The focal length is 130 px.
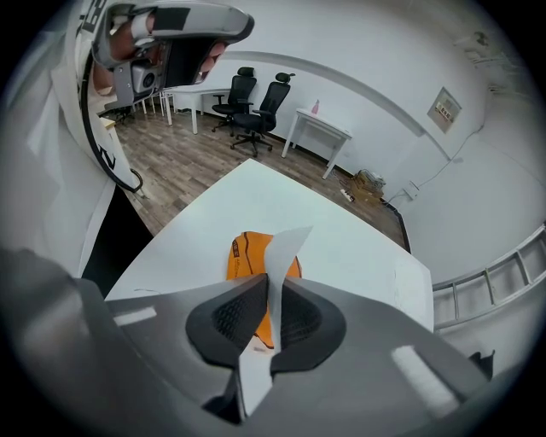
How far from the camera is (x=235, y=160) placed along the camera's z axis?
1.567 metres

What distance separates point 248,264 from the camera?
164 millimetres

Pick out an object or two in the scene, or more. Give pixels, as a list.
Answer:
- white tissue (282, 252)

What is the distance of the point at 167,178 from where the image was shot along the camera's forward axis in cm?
118.2

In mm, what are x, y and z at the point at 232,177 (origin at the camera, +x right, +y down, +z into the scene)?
(-112, -102, 337)

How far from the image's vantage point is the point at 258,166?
399 millimetres

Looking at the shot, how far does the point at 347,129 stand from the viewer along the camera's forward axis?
140.3 cm

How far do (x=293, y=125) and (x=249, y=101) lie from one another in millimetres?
1109

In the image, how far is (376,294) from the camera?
0.210 metres

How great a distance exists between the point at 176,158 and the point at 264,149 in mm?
1275

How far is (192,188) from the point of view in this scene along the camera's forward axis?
1189 millimetres

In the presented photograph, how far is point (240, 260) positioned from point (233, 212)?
126mm

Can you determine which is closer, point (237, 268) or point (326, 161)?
point (237, 268)

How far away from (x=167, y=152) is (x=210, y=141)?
0.664 meters

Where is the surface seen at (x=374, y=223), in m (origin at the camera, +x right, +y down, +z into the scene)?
(1.404, 0.126, 1.492)

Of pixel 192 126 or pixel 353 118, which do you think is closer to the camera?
pixel 353 118

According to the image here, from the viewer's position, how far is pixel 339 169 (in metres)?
1.941

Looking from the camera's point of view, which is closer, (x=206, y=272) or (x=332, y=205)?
(x=206, y=272)
